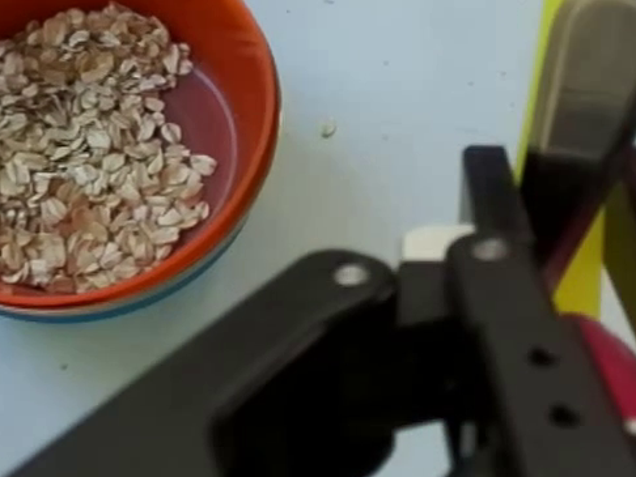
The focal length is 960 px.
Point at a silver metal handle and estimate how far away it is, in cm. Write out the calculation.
Pixel: (610, 56)
Edge pixels: (530, 120), (630, 143)
Size in the image = sqrt((630 - 530)**2 + (143 - 120)**2) = 103 px
Physical size ~ 1.6 cm
Depth = focal length * physical size / size in the image = 960 * 1.6 / 103 = 14.9 cm
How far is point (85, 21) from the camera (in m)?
0.334
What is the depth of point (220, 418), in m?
0.094
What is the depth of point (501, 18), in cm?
44.2
